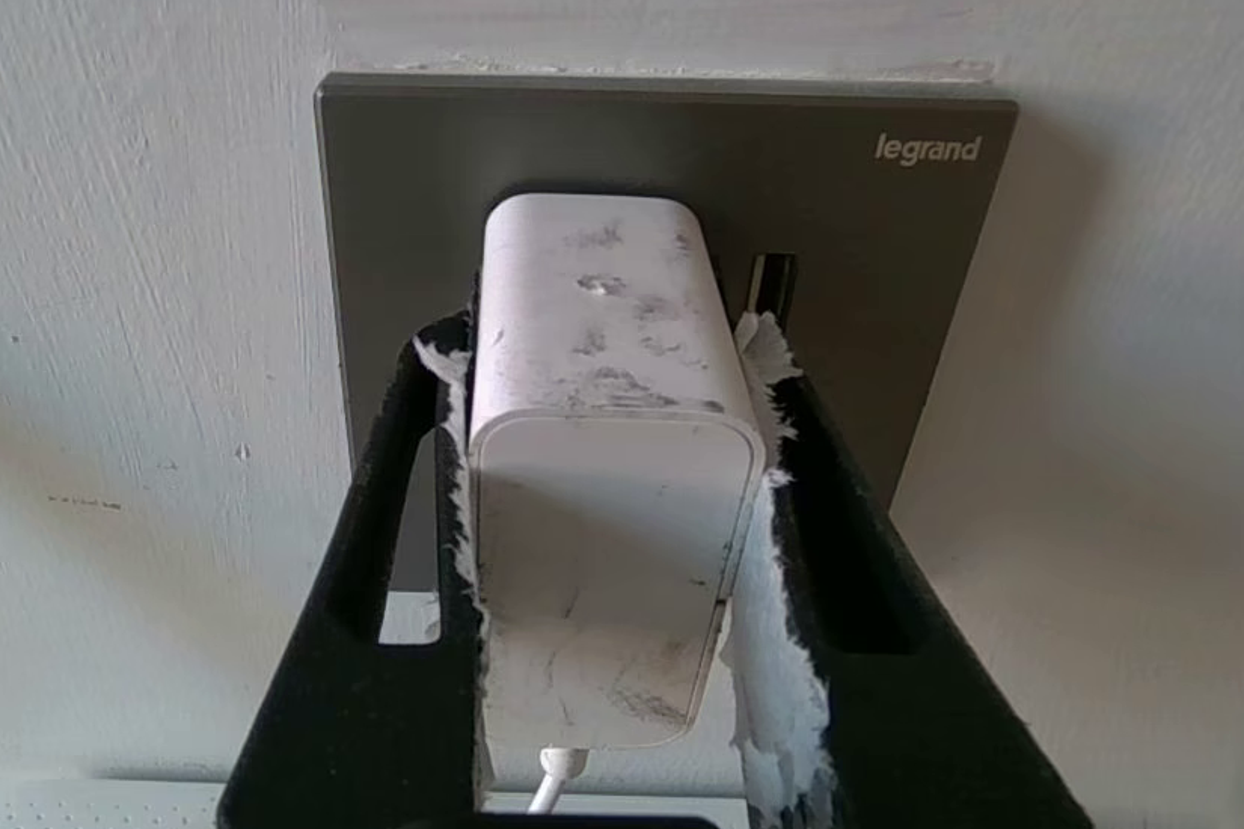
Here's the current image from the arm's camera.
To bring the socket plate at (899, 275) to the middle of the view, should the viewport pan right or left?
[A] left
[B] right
B
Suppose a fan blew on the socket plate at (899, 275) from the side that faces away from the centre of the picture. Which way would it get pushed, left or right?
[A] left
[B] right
A
